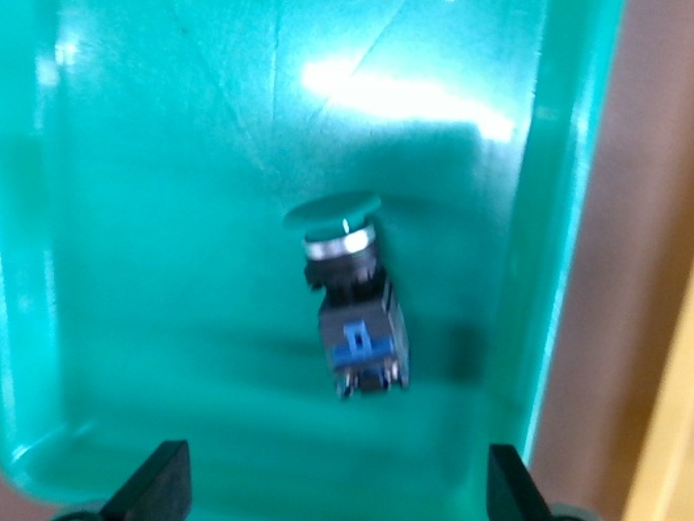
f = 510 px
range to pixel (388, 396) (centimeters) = 23.8
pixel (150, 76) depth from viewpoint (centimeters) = 22.1
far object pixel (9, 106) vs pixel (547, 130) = pixel (9, 106)
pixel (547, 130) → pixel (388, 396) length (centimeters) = 13.6
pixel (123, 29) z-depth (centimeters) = 21.9
